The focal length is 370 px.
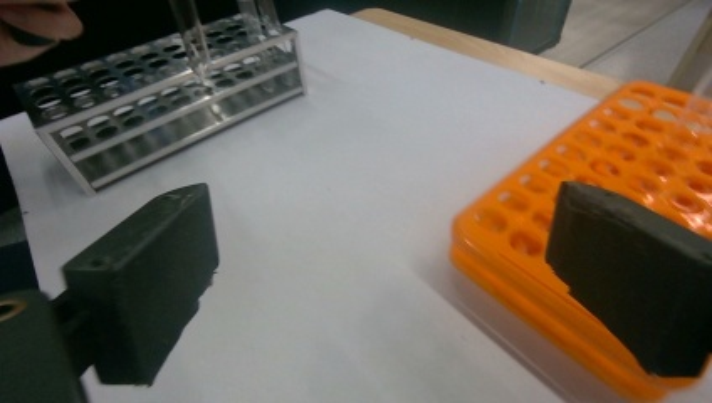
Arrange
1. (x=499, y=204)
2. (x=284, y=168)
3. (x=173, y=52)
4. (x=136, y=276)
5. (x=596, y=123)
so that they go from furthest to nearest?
1. (x=173, y=52)
2. (x=284, y=168)
3. (x=596, y=123)
4. (x=499, y=204)
5. (x=136, y=276)

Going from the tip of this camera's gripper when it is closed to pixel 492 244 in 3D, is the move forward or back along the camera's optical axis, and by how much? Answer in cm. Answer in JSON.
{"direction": "forward", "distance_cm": 8.6}

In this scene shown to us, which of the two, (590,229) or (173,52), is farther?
(173,52)

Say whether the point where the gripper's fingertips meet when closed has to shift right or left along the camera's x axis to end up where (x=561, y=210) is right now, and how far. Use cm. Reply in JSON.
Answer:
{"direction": "right", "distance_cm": 3.9}

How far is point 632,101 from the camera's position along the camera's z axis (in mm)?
289

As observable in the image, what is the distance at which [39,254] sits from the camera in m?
0.28

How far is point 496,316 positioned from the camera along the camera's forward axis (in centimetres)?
22.0

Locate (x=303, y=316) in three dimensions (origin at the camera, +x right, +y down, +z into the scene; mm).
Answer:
(-33, 72, 228)

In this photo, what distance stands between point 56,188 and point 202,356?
0.24 metres

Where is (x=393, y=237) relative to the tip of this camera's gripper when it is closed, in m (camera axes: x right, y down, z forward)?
(0.019, 0.020, 0.156)

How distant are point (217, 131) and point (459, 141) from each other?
0.25m

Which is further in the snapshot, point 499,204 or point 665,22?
point 665,22

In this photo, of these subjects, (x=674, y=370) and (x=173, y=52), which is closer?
(x=674, y=370)

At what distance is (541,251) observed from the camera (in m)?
0.19

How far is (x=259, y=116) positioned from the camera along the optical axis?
0.40m

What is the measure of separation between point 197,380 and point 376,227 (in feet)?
0.50

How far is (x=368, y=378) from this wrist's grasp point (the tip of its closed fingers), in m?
0.12

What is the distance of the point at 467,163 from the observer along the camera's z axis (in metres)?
0.32

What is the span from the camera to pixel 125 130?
0.32 meters

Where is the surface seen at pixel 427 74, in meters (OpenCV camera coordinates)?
(0.087, -0.154, 0.443)

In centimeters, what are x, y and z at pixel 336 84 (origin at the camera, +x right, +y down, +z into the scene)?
(-2.3, -14.0, 43.9)

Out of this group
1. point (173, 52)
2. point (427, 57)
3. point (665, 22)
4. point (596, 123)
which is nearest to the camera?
point (596, 123)

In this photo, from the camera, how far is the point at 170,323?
72 millimetres

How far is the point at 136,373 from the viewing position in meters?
0.06

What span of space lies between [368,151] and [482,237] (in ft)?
0.54

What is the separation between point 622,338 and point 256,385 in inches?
7.22

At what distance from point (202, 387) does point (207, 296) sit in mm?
59
